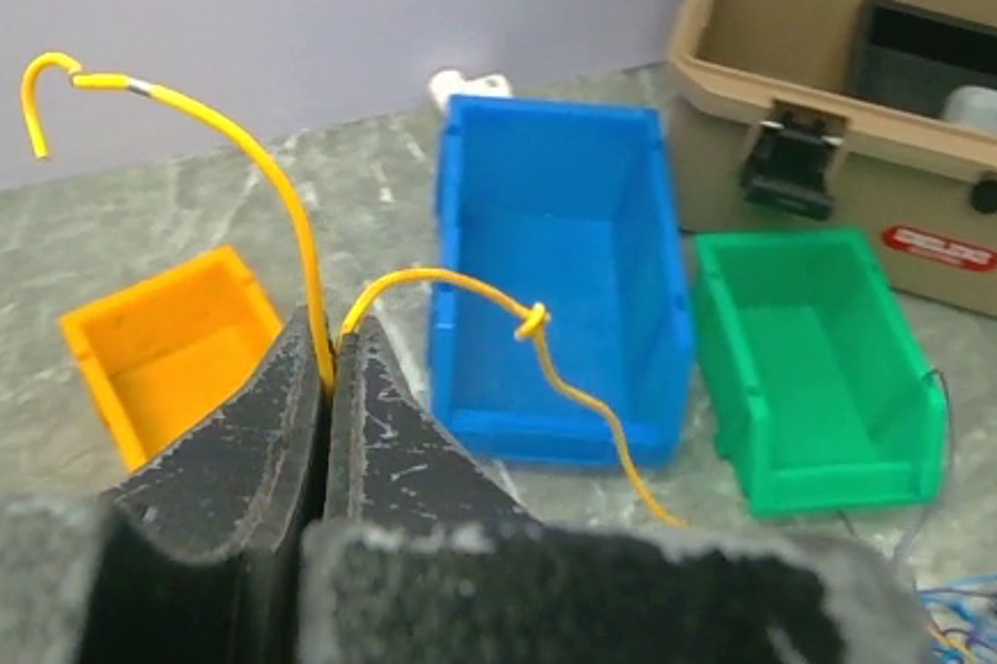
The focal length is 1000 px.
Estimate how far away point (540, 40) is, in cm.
86.9
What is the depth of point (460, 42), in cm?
84.1
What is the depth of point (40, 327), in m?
0.708
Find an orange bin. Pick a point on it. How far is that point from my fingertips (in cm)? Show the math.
Where the fingertips would meet: at (345, 329), depth ≈ 14.9 cm
Orange bin: at (168, 343), depth ≈ 68.0 cm
Ahead = object depth - fingertip depth = 68.0 - 14.9 = 53.1 cm
Right of the fingertips ≈ -14.2 cm
Down from the fingertips ≈ 7.2 cm
Total distance = √(ahead² + right² + down²) = √(53.1² + (-14.2)² + 7.2²) = 55.4 cm
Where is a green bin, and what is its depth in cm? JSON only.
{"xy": [823, 389], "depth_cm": 68.8}
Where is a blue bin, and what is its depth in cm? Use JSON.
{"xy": [554, 182], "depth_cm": 75.4}
